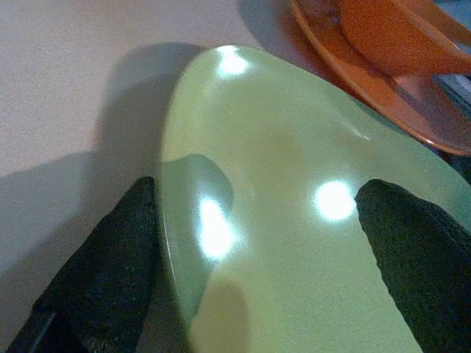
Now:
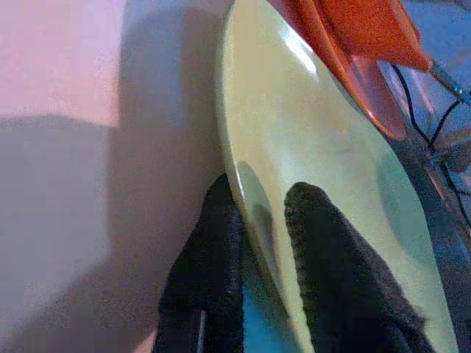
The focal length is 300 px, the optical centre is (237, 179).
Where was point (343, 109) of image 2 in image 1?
[374, 143]
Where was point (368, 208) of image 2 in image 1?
hidden
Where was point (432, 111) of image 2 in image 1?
out of view
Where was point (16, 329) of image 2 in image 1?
out of view
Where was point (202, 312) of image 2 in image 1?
on the gripper
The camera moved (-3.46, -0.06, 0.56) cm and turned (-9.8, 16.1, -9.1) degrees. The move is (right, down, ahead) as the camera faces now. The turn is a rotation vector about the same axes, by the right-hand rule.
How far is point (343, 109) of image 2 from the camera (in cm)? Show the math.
Same point in image 1: (374, 143)
Lens distortion: small
With the camera's turn undone = (374, 143) rotated by (9.8, -16.1, 9.1) degrees = (292, 109)
Shift in x = 292 - 343 = -51 px
Pixels from centre = 292 - 237 = 55 px
Depth = (focal length * move right - pixels from centre * move ahead) / shift = (300 * (-3.46) - 55 * 0.56) / (-51) = (-1038 - 30.8) / (-51) = -1068.8 / (-51) = 21.0 cm
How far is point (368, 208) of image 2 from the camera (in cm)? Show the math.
Same point in image 1: hidden, so can't triangulate
Depth ≈ 20.0 cm
